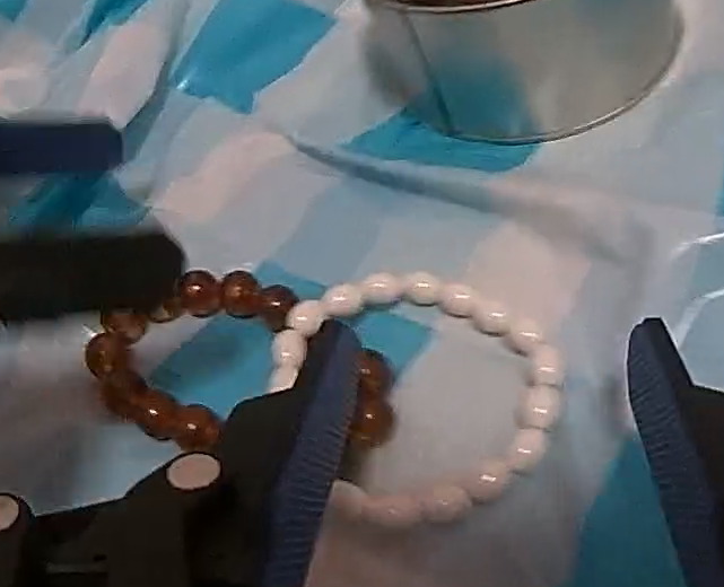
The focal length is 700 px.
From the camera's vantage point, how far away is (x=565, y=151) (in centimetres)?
18.6

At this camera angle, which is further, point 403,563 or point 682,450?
point 403,563

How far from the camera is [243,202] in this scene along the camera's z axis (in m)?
0.214

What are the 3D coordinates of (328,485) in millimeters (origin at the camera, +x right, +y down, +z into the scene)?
(-6, 29, 101)

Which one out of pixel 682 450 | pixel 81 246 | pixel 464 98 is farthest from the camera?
pixel 464 98

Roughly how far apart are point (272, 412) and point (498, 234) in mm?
97

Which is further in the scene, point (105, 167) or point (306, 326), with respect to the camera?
point (105, 167)

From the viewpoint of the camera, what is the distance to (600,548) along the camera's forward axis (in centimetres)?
11.8

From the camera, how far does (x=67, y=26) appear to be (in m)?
0.319

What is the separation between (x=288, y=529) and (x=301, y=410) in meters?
0.020

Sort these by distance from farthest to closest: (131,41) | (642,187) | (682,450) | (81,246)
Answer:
(131,41), (642,187), (81,246), (682,450)

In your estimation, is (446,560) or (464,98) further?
(464,98)

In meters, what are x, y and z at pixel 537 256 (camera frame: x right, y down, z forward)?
(0.043, -0.009, 0.167)

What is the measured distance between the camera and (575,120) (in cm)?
18.7

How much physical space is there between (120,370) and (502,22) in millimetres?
132

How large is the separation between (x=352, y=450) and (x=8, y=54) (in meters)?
0.298

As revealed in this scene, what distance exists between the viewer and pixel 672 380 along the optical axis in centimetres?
9.5

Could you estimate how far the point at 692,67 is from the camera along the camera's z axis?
0.180 m

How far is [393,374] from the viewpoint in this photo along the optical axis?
0.530 feet

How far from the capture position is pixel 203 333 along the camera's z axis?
182 mm

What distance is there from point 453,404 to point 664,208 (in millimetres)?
70

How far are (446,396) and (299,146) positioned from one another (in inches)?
4.10

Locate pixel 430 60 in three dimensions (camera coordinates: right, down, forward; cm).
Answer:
(1.8, -6.5, 18.6)
